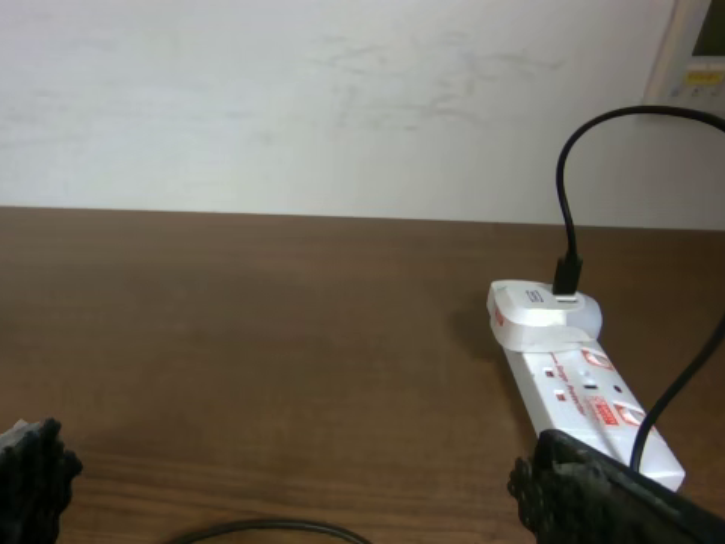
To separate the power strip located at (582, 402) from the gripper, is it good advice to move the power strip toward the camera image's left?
no
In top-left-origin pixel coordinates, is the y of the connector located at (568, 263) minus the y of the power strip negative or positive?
negative
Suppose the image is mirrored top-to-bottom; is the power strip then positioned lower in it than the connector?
no
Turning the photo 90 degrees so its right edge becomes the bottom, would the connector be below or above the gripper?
below
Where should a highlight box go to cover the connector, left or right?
right
